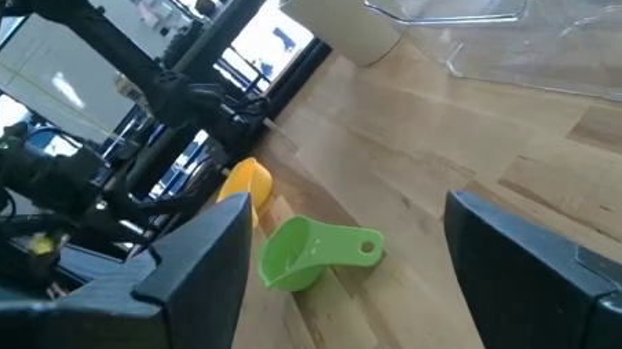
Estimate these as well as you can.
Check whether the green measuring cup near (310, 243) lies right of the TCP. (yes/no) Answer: No
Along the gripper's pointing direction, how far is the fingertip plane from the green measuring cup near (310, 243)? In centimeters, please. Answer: 21.8
